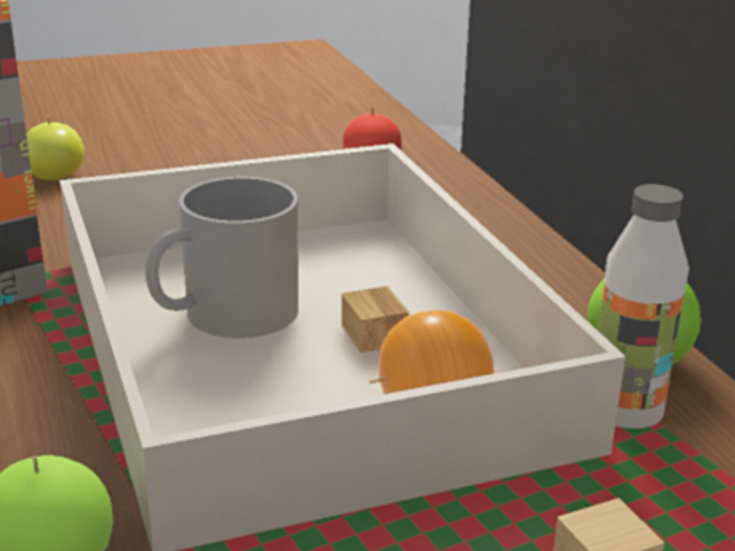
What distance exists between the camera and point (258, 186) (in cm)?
87.1

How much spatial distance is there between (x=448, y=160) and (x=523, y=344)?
0.436m

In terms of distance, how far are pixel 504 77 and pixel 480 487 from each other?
104.8cm

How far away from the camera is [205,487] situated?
24.17 inches

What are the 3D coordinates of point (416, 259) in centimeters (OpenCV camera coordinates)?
(4.3, -1.4, 96.4)

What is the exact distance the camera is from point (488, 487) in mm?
682

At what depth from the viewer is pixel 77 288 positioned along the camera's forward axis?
0.911 meters

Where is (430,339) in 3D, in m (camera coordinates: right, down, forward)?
(0.040, 0.040, 0.692)

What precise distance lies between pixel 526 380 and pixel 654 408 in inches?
5.02

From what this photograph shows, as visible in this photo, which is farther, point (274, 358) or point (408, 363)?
point (274, 358)

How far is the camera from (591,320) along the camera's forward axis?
80.2cm

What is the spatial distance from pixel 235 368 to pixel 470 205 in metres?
0.378

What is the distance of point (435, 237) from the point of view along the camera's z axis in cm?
93.1

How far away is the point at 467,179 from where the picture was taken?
3.770ft

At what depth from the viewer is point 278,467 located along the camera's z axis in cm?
62.6
